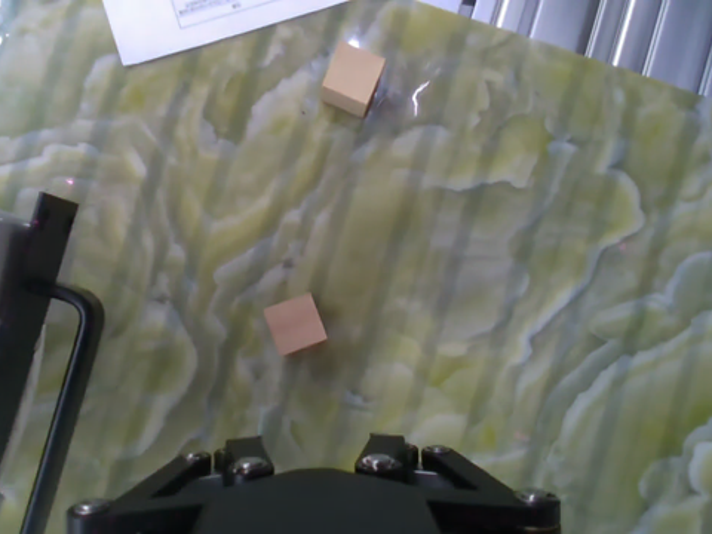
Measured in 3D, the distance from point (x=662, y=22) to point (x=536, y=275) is 186 millimeters.
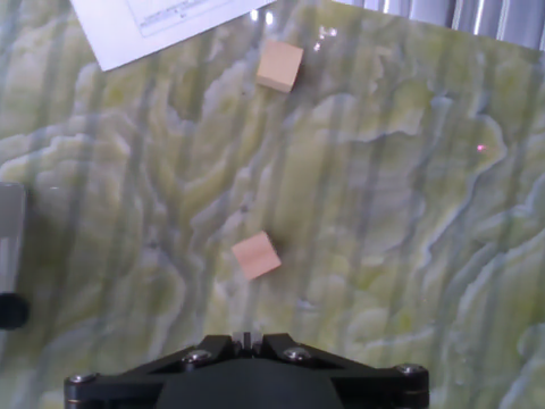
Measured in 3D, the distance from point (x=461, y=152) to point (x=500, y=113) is 46 millimeters.
